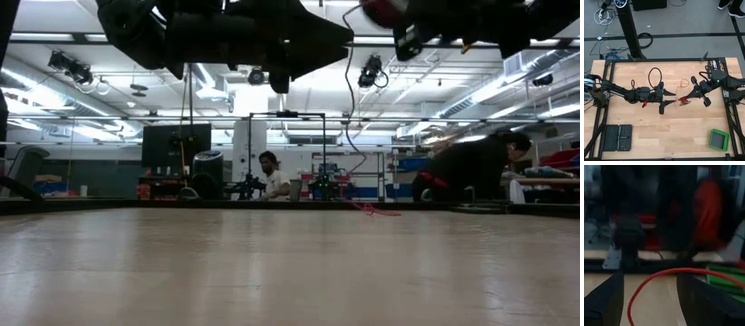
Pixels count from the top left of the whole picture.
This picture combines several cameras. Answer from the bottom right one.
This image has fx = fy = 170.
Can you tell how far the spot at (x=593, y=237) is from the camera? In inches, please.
118 in
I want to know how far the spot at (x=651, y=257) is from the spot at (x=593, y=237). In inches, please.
107 in
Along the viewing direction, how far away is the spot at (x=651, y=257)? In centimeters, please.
60 cm
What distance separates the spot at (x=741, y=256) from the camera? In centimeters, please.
57 cm
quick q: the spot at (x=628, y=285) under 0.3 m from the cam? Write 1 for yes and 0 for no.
0
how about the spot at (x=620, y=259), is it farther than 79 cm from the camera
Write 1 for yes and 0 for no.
0
